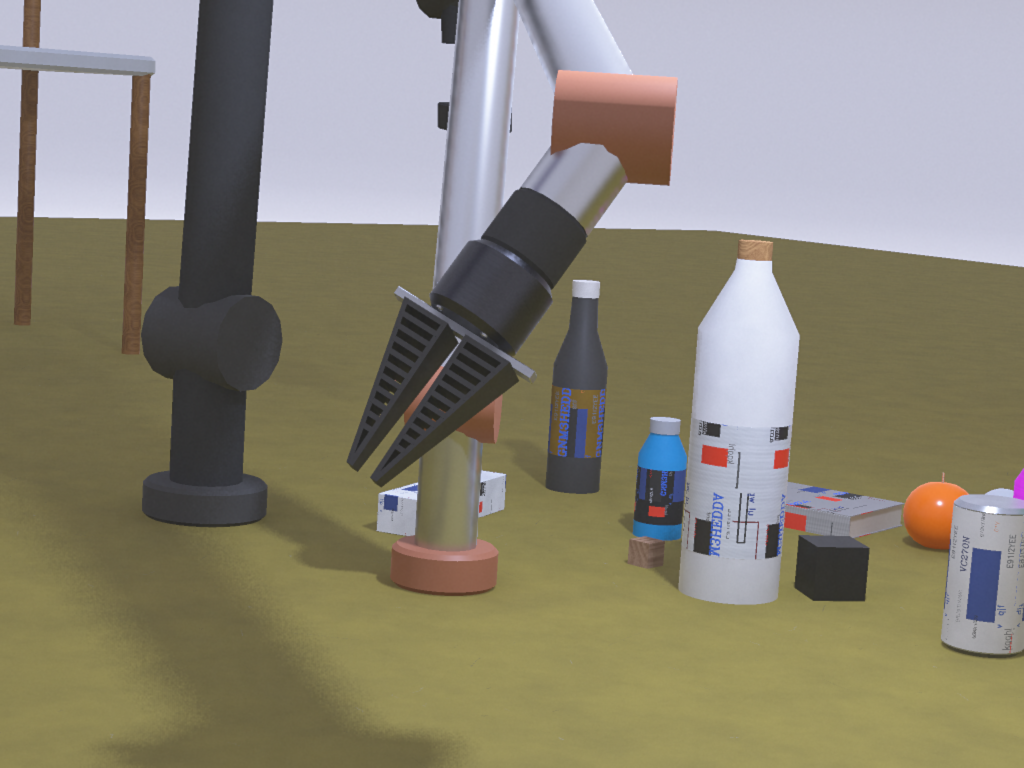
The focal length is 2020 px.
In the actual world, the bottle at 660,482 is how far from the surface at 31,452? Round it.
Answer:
0.7 m.
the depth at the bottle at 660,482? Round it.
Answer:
2.0 m.
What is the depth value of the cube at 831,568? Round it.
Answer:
1.8 m.
